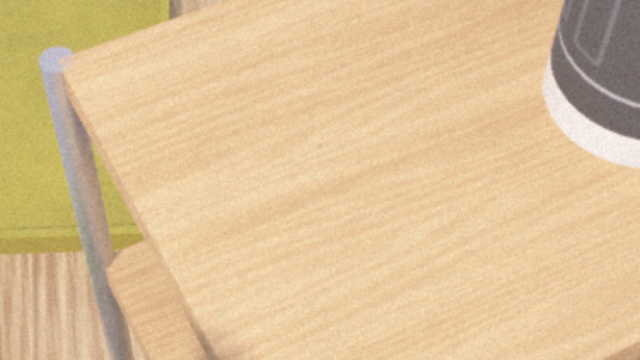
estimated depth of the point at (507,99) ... 454 mm.
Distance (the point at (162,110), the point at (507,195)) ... 129 mm.
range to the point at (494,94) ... 455 mm.
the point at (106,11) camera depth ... 870 mm.
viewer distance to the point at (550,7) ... 484 mm.
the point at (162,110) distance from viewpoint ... 446 mm.
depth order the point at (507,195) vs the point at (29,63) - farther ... The point at (29,63).
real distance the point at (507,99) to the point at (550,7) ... 53 mm.
